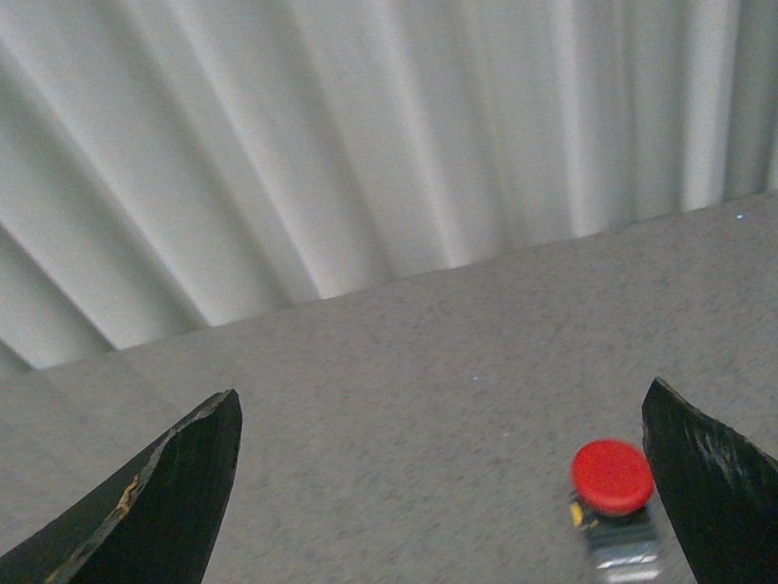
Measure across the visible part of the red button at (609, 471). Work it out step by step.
True span ≈ 3.8 cm
Endpoints: (599, 439), (624, 515)
Span in the image = √((624 - 599)² + (515 - 439)²) = 80 px
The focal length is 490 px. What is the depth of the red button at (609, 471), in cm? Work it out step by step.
Depth = focal length × true span / span in the image = 490 × 3.8 / 80 = 23.3 cm
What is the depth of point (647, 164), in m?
0.511
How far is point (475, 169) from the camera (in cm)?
51.1
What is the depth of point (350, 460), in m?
0.400
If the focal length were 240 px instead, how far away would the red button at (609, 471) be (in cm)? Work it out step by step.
Depth = focal length × true span / span in the image = 240 × 3.8 / 80 = 11.4 cm
